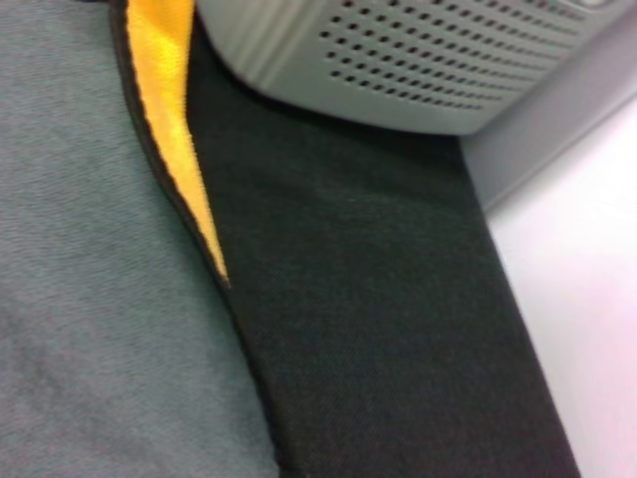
Looking at the towel near (81,300) and the box near (418,60), what sits nearer the lens is the towel.
Point (242,52) appears at a camera distance of 301 mm.
The depth gap between point (320,32) and the farther point (525,366) is 71 mm.
From the towel near (81,300) to the box near (418,60) it is 201 mm.
Along the camera's viewing axis, point (362,217) is 333 mm out.
